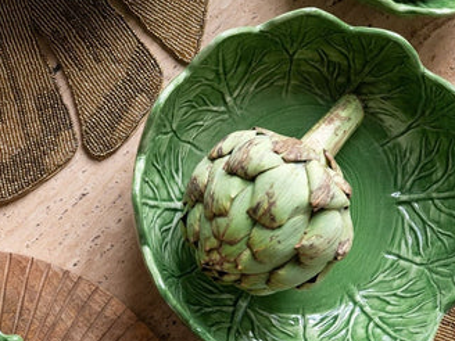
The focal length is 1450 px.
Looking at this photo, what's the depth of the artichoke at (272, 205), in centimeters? About 104.7 cm.
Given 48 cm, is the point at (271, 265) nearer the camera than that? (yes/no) No.
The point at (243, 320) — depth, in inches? About 44.4 in.
